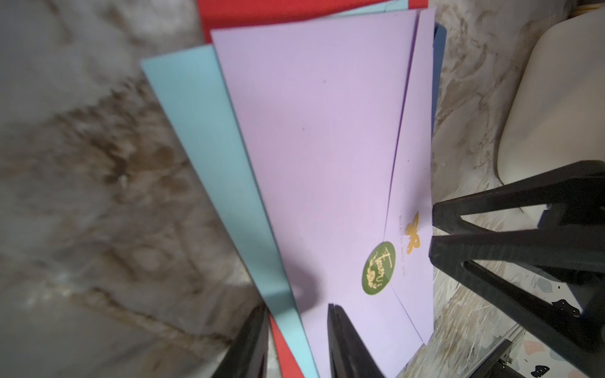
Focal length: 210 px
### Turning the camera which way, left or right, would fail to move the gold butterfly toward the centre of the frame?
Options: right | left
left

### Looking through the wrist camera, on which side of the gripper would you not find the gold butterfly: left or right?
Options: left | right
left

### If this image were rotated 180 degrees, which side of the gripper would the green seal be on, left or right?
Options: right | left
left

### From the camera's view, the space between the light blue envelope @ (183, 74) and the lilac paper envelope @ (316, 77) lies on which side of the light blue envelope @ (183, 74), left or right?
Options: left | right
right

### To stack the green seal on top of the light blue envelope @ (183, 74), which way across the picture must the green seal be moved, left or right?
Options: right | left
left

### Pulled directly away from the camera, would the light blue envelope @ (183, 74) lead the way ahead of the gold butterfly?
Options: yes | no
no

